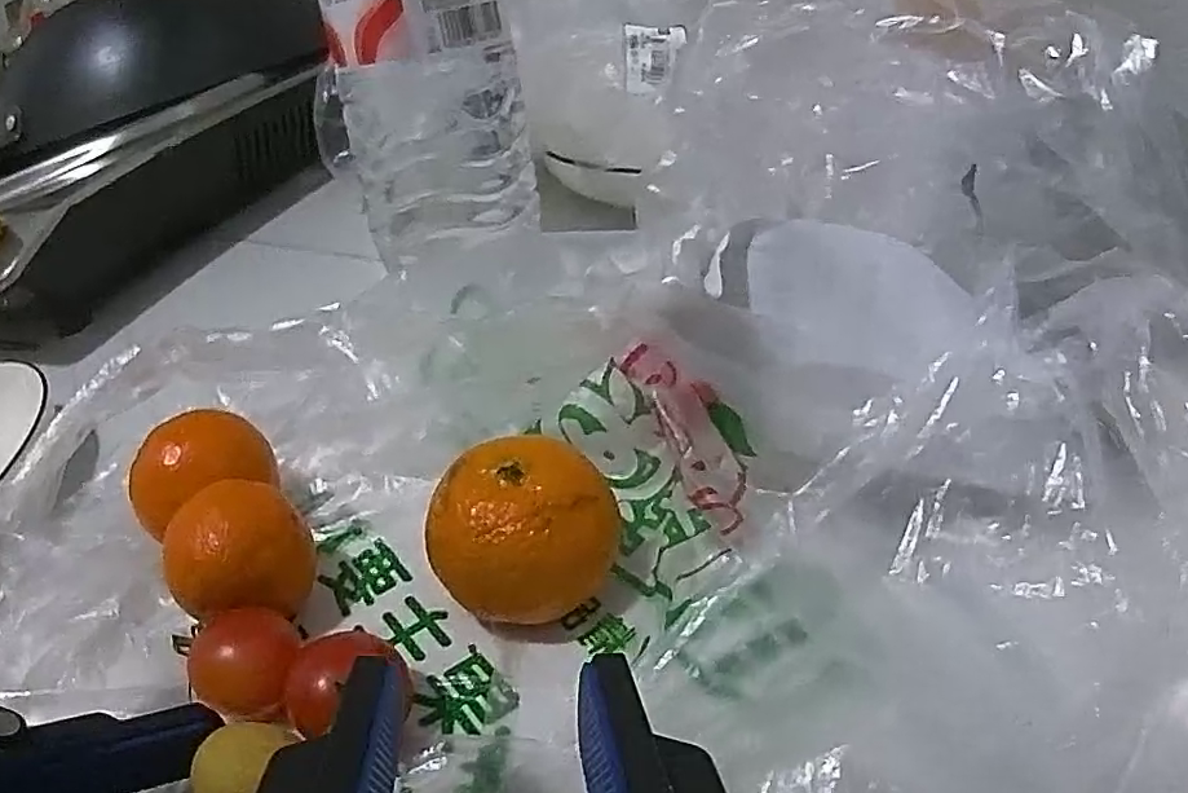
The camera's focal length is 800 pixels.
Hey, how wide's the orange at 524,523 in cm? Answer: 4.3 cm
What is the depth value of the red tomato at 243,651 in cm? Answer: 17.0 cm
